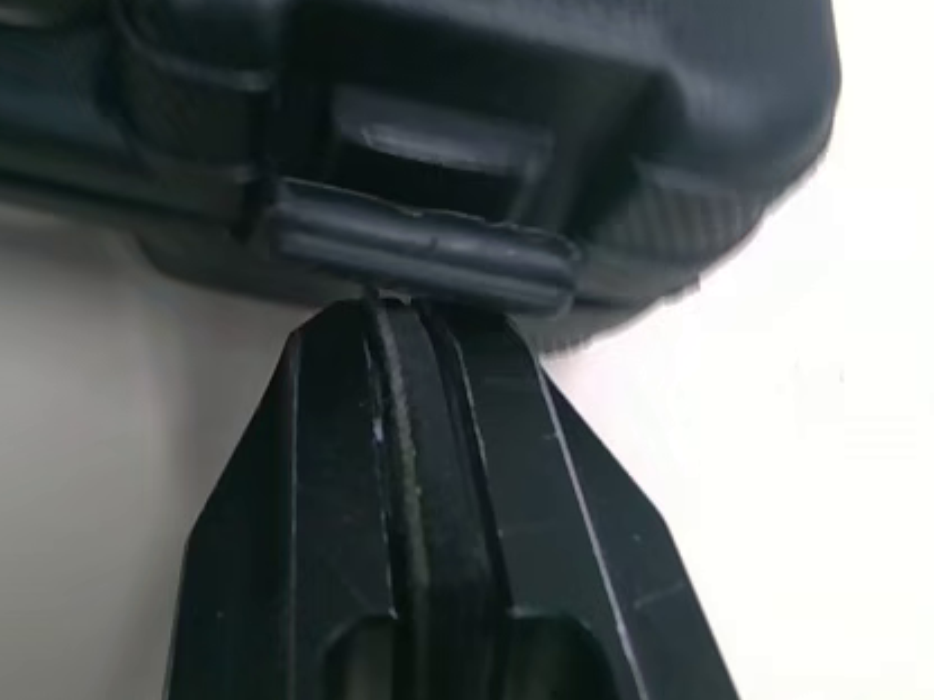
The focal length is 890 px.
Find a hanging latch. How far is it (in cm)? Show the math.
Position in the image: (414, 245)
Opposite edges: (278, 165), (530, 222)
Span in the image = sqrt((530 - 278)^2 + (222 - 165)^2) = 258 px
Real span ≈ 2.2 cm
Distance = focal length * real span / span in the image = 890 * 2.2 / 258 = 7.6 cm
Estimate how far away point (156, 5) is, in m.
0.062
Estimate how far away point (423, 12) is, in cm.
6.2
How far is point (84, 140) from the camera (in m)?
0.076
